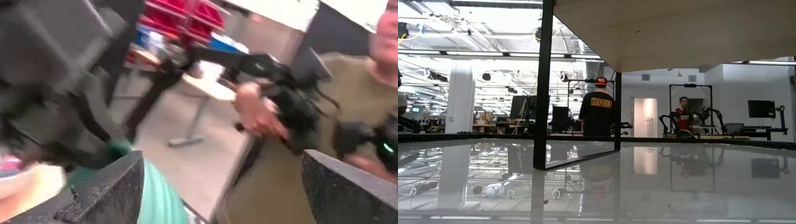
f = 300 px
Relative to the camera, the spot at (x=152, y=133) sits at a depth of 143.9 in.
The camera sees the olive shirt seen at (x=295, y=183) at a depth of 28.4 in.
The distance between the lens and the spot at (x=358, y=187) is 2.9 in.
Of the spot at (x=151, y=134) and the spot at (x=318, y=144), the one with the larger depth is the spot at (x=151, y=134).
In camera coordinates, the spot at (x=285, y=122) has a depth of 26.6 in.
In camera coordinates, the spot at (x=3, y=121) has a depth of 7.1 in.
The picture puts the spot at (x=32, y=26) at a depth of 5.9 in.
